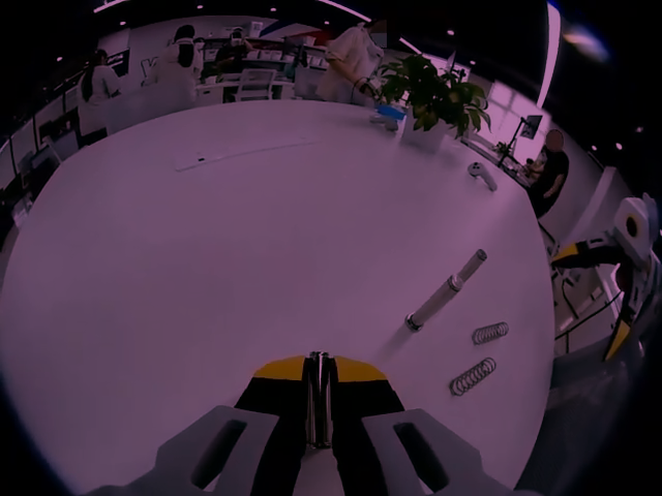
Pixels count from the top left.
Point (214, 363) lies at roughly 12 cm from the camera.
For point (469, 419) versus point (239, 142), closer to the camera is point (469, 419).
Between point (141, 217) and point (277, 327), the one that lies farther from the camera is point (141, 217).
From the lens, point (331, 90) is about 112 cm away.
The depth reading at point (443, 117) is 50 cm.
